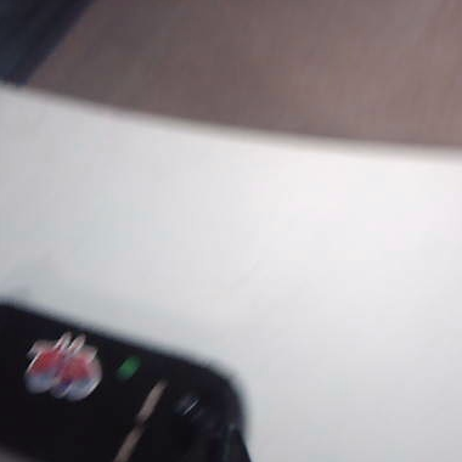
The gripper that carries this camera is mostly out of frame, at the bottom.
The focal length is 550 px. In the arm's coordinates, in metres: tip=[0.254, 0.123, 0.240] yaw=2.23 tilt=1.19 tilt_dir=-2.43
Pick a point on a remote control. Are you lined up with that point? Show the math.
Remote control: at (38, 399)
Going straight down, the gripper lands: below the image
Offset right in the image ≈ -0.149 m
Offset up in the image ≈ 0.082 m
Image right, in the arm's axes = (cos(yaw), sin(yaw)) = (cos(2.23), sin(2.23)) = (-0.612, 0.790)
Image up, in the arm's axes = (-sin(yaw), cos(yaw)) = (-0.790, -0.612)
Move = offset right · image right + offset up · image up = -0.149 · (-0.612, 0.790) + 0.082 · (-0.790, -0.612) = (0.026, -0.168) m
Target = tip + move = (0.254, 0.123) + (0.026, -0.168) = (0.280, -0.045) m
Length of the move = √(0.026² + (-0.168)²) = 0.170 m
Lined up (within 0.02 m)? 0.170 ≥ 0.02, so no
